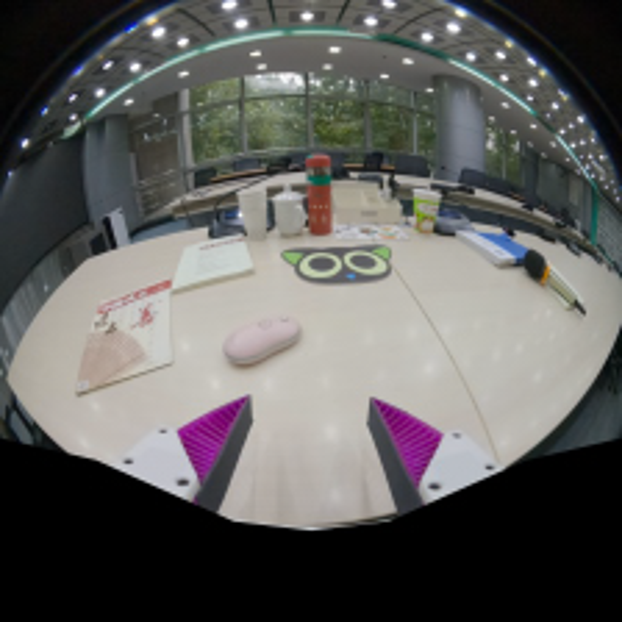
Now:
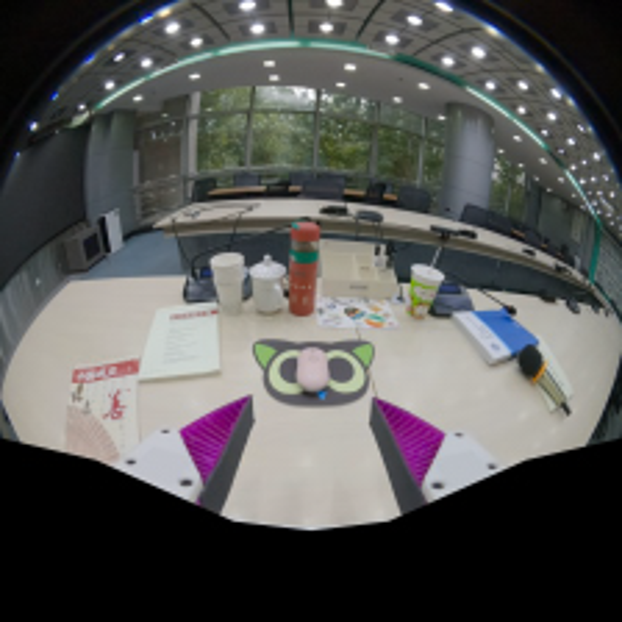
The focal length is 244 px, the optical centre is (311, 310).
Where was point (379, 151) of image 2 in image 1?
[372, 128]
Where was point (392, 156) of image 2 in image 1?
[387, 133]
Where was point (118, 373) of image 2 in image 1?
[148, 294]
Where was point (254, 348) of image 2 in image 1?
[282, 255]
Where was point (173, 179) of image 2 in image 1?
[172, 173]
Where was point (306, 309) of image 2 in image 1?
[325, 228]
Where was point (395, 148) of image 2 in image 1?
[389, 125]
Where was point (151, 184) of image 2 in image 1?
[150, 182]
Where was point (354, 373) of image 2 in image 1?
[376, 263]
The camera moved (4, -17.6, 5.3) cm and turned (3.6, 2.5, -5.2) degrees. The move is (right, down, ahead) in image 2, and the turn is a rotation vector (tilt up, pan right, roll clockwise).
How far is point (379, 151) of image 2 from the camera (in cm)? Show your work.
In image 1: (372, 128)
Lens distortion: too large to triangulate
Depth by eye ≈ 444.0 cm
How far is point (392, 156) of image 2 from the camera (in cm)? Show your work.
In image 1: (387, 133)
Lens distortion: too large to triangulate
Depth by eye ≈ 451.6 cm
